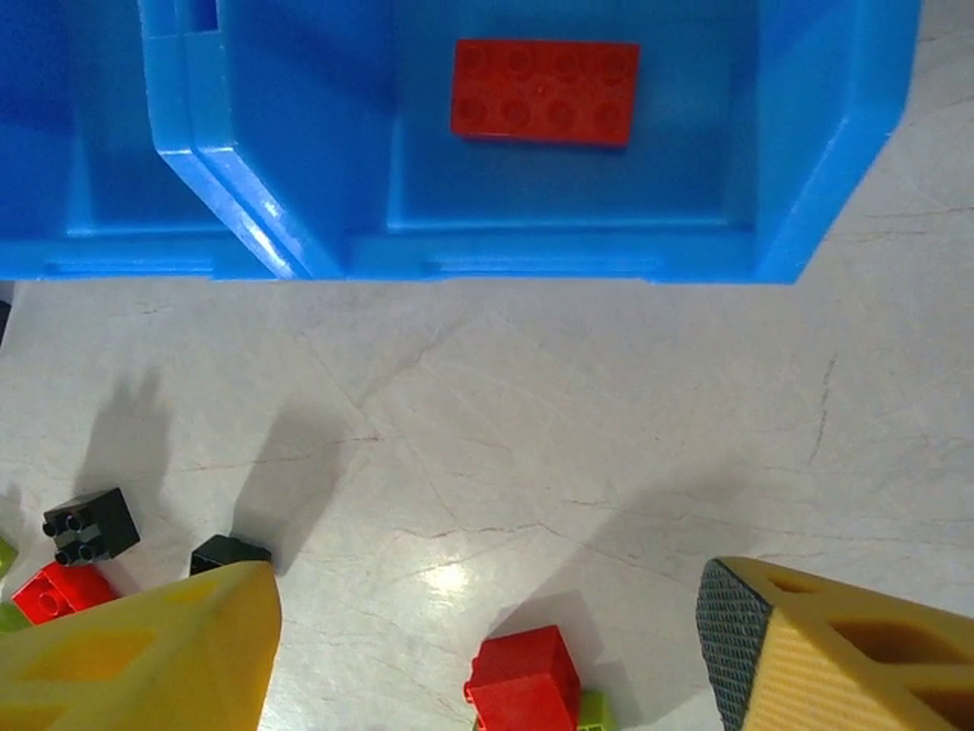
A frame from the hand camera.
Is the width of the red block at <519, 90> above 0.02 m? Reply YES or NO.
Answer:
YES
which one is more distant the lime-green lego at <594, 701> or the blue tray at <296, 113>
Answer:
the lime-green lego
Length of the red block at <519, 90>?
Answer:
0.064 m
